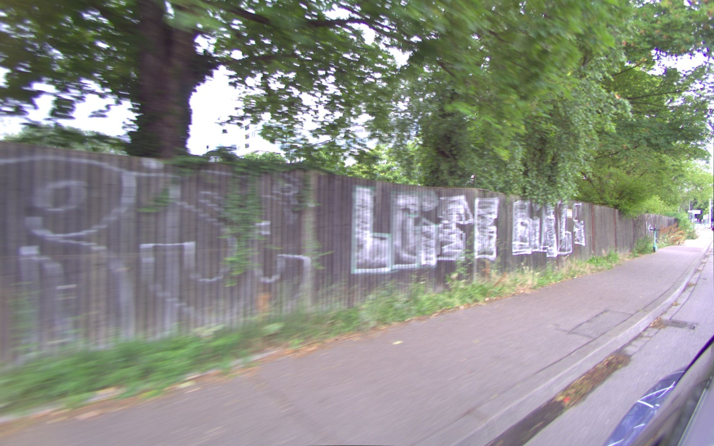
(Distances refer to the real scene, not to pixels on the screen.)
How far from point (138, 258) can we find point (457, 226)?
5.33 m

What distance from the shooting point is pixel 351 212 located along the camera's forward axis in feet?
17.7

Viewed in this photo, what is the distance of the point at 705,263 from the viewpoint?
1440 cm

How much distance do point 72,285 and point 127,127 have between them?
6.60 feet

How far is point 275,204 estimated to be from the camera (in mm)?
4603

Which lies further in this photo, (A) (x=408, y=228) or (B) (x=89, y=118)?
(A) (x=408, y=228)

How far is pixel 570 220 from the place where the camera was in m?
10.7

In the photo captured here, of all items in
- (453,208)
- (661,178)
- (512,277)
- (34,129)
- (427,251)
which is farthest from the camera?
(661,178)

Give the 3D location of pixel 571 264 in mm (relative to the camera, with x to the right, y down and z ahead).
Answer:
(6029, 1205, 10158)

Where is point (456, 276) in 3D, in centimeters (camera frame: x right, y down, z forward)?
(199, 106, 705)

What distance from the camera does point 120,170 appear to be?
357 cm

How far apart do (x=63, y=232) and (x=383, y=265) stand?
4039mm

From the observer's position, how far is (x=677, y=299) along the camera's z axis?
287 inches

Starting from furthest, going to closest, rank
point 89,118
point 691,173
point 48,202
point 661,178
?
point 661,178 → point 691,173 → point 89,118 → point 48,202

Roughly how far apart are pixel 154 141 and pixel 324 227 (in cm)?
240

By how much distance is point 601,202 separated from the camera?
15954mm

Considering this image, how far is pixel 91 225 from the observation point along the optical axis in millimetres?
3458

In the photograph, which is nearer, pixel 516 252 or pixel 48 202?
pixel 48 202

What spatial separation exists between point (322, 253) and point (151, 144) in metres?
2.51

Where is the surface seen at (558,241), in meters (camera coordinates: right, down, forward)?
(5.57, 0.60, 9.98)

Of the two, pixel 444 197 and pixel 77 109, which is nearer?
pixel 77 109

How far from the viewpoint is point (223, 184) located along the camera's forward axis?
4213 mm

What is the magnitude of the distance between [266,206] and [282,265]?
0.73 meters
